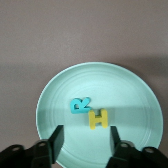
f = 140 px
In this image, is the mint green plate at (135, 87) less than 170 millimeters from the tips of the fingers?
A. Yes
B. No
A
